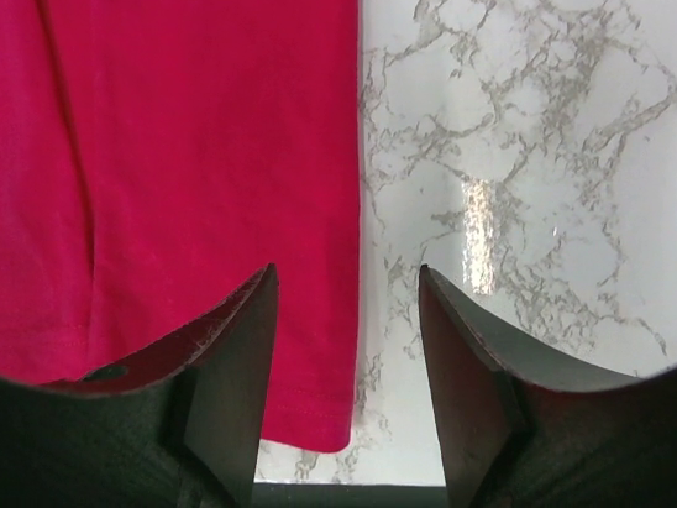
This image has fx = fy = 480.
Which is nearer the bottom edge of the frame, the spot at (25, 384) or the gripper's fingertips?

the spot at (25, 384)

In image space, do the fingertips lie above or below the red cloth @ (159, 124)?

below

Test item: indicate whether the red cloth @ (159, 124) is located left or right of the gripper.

left

